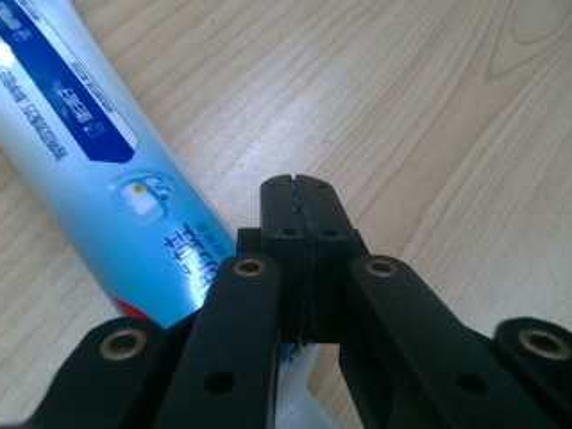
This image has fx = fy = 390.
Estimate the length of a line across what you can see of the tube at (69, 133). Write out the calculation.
True size ≈ 3.8 cm
Edges: (22, 171), (126, 90)
Apparent size = √((126 - 22)² + (171 - 90)²) = 132 px
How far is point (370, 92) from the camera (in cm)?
15.9
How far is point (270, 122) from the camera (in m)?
0.15
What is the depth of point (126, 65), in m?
0.15
